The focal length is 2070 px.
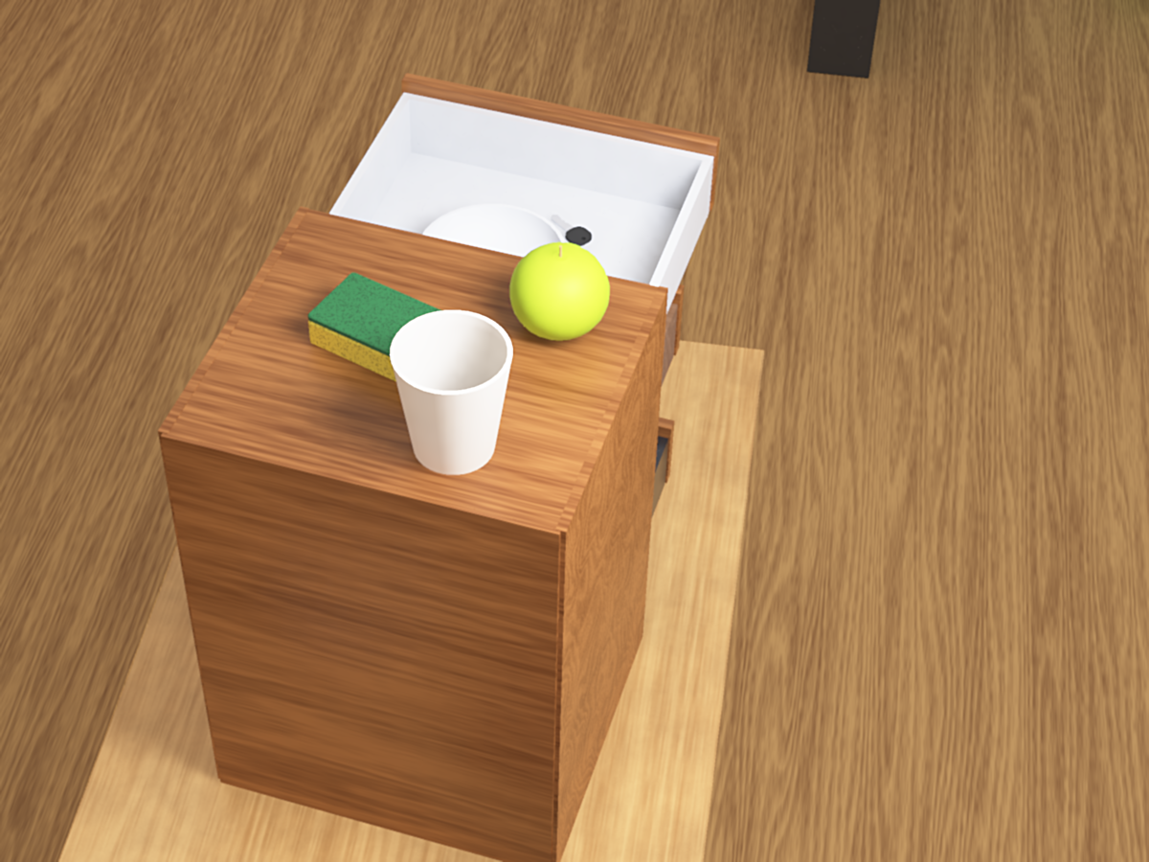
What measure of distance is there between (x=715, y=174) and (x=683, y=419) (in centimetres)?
41.8

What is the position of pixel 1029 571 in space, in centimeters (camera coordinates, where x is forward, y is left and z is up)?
(311.3, -68.3, -21.1)

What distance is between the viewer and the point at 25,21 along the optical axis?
404.2 centimetres

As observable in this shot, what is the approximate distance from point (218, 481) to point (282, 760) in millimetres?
360

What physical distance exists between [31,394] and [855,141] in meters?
1.56

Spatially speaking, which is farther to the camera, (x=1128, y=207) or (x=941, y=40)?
(x=941, y=40)

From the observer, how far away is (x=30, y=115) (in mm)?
3835

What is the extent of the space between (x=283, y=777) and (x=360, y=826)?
0.272ft

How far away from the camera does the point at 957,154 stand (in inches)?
150.19

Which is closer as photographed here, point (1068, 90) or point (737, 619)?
point (737, 619)

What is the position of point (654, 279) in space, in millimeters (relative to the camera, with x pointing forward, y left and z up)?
(1760, -68, 129)

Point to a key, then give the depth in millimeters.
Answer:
(573, 232), 1891 millimeters

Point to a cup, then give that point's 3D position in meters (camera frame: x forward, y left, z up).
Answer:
(452,366), at (1.573, 0.093, 0.049)

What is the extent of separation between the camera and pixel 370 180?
187.3 cm

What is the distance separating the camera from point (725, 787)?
9.279ft

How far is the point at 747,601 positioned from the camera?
305.9cm

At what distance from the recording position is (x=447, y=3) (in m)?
4.12

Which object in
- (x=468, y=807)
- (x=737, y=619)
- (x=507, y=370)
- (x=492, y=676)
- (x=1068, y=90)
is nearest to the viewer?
(x=507, y=370)

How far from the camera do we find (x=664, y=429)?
6.560 feet
